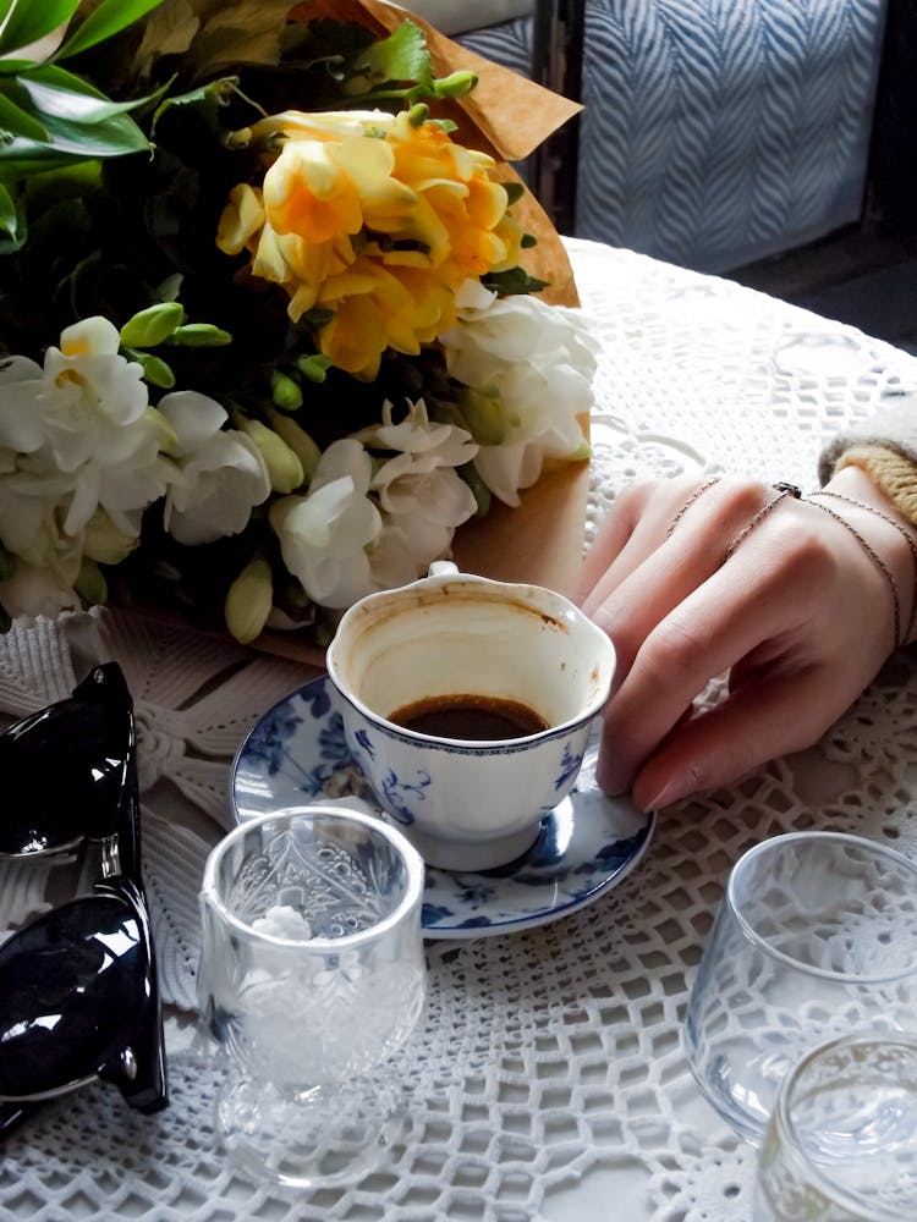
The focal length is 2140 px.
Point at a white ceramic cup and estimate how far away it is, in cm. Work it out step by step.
Pixel: (482, 665)
Edges: (452, 565), (482, 868)
Size in the image = sqrt((482 - 452)^2 + (868 - 565)^2) = 304 px
Actual size ≈ 8.6 cm
Distance = focal length * actual size / size in the image = 2140 * 8.6 / 304 = 60.5 cm
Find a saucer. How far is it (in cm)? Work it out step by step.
Pixel: (450, 900)
Edges: (241, 749), (615, 885)
Size in the image = sqrt((615 - 241)^2 + (885 - 749)^2) = 398 px
Actual size ≈ 11.1 cm
Distance = focal length * actual size / size in the image = 2140 * 11.1 / 398 = 59.7 cm
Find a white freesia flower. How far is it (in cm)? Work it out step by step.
Pixel: (522, 381)
Edges: (508, 298), (539, 474)
Size in the image = sqrt((539 - 508)^2 + (474 - 298)^2) = 179 px
Actual size ≈ 5.7 cm
Distance = focal length * actual size / size in the image = 2140 * 5.7 / 179 = 68.1 cm
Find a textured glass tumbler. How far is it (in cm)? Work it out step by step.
Pixel: (312, 986)
Edges: (308, 1184), (316, 807)
Size in the image = sqrt((316 - 308)^2 + (1184 - 807)^2) = 377 px
Actual size ≈ 9.0 cm
Distance = focal length * actual size / size in the image = 2140 * 9.0 / 377 = 51.1 cm
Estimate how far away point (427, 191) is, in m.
0.61
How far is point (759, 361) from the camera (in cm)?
83.2
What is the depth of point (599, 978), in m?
0.56
